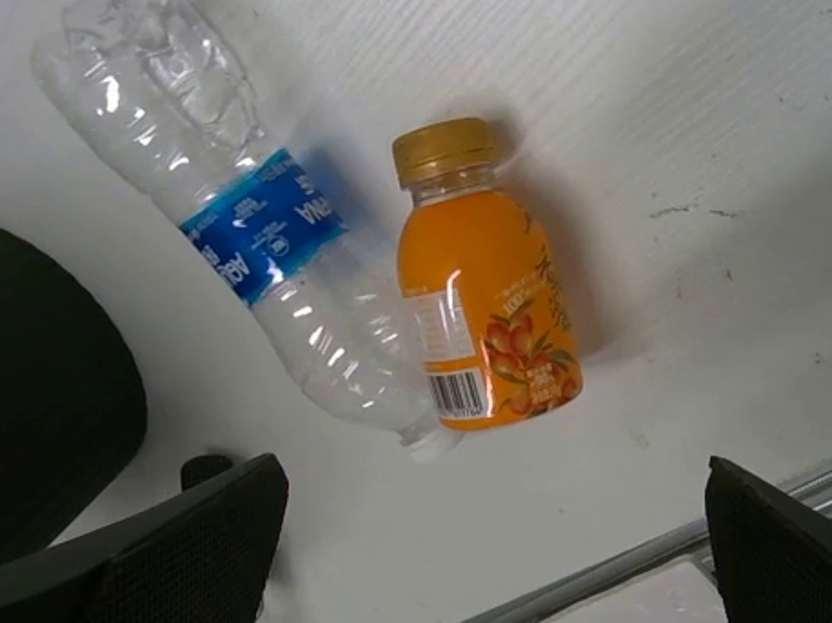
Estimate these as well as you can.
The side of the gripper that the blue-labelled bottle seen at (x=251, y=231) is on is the left.
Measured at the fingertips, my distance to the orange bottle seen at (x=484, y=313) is 0.123 meters.
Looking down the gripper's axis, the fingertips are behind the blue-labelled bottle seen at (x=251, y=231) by 0.143 meters.
